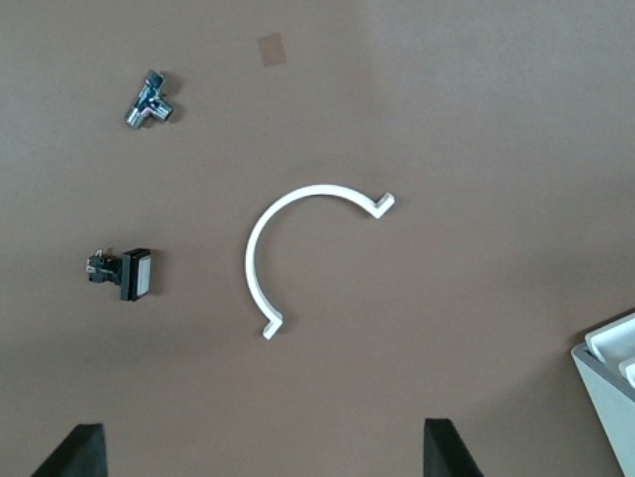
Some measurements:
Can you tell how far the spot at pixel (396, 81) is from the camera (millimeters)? 545 mm.
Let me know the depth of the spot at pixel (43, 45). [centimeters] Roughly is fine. Roughly 52 cm from the viewpoint.
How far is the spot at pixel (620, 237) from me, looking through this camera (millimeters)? It's roughly 583 mm from the lens.
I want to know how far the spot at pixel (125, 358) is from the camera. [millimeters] 587 mm or so.
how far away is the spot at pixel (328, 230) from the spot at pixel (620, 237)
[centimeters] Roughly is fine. Looks like 31 cm.
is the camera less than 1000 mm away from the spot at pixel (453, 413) Yes
